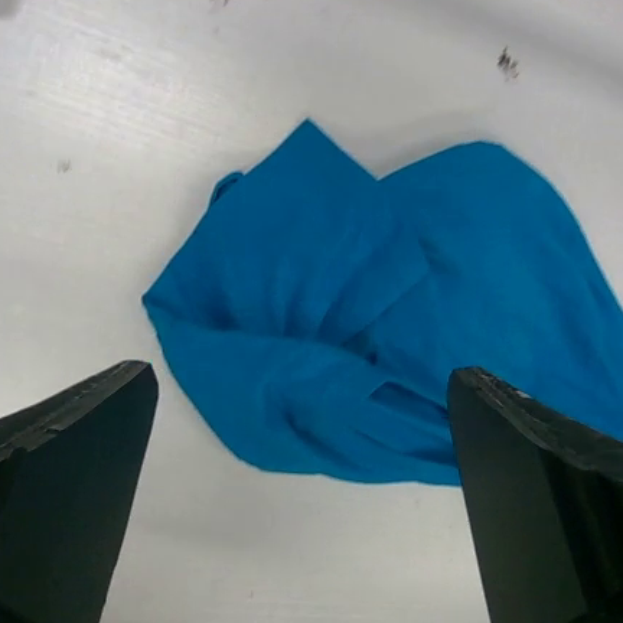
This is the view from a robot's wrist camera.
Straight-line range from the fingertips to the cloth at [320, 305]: 7.4 in.
